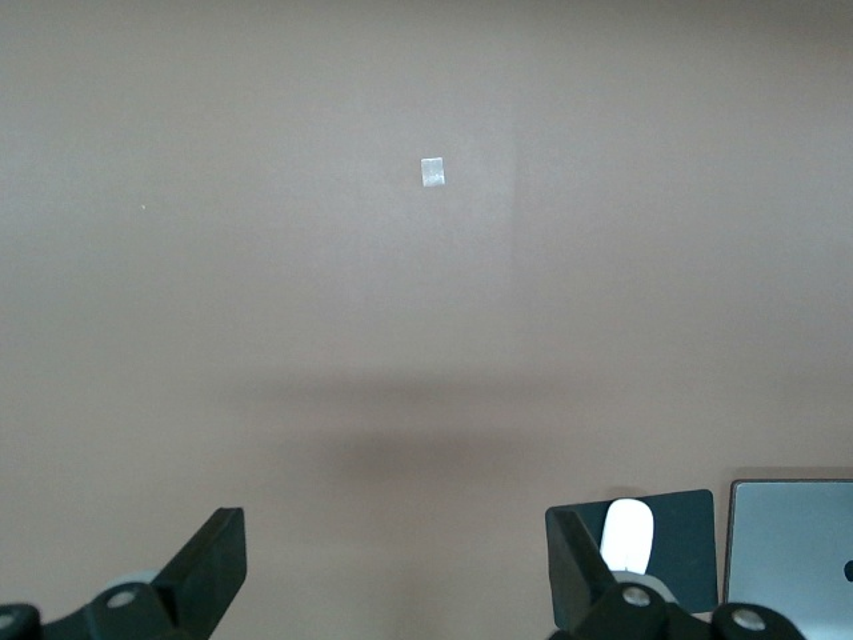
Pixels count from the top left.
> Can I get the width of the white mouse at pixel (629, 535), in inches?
My estimate is 2.3 inches.
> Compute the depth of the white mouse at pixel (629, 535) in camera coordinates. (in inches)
24.2 inches from the camera.
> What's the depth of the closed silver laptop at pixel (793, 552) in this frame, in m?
Approximately 0.629 meters.
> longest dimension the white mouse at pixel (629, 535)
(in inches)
About 3.4 inches, I think.
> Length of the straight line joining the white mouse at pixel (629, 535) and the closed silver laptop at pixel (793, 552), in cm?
My estimate is 21.0 centimeters.
